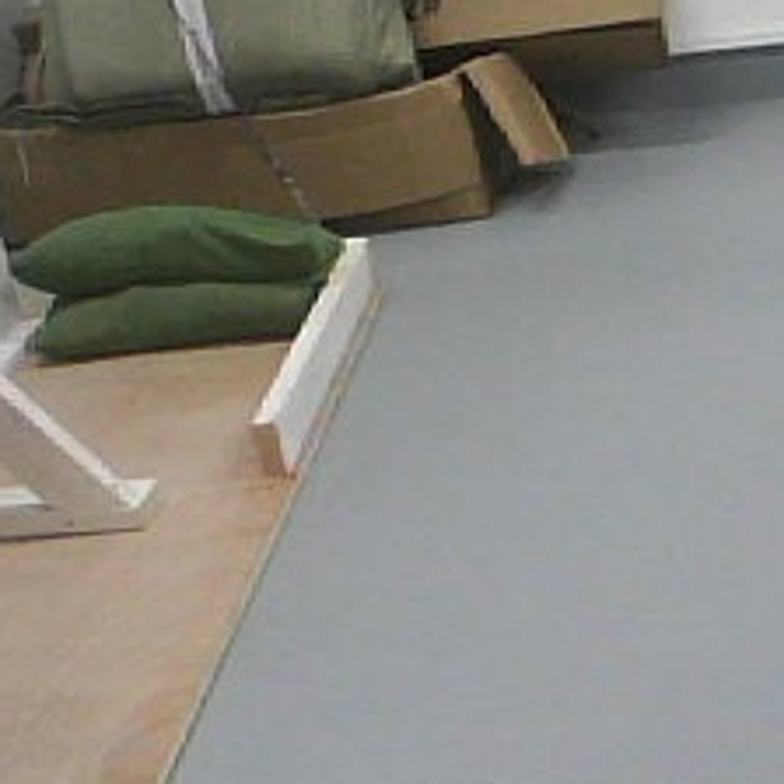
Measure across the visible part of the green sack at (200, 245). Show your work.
True size ≈ 48.0 cm
Edge pixels: (11, 257), (336, 238)
Size in pixels = sqrt((336 - 11)^2 + (257 - 238)^2) = 326 px
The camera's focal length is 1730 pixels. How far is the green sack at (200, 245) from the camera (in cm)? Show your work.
Distance from the camera = focal length * true size / size in pixels = 1730 * 48.0 / 326 = 254.7 cm
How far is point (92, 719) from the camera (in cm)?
176.5
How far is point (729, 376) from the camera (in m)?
2.348
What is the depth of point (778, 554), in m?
1.921
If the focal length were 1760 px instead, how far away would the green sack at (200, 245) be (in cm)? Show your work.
Distance from the camera = focal length * true size / size in pixels = 1760 * 48.0 / 326 = 259.1 cm
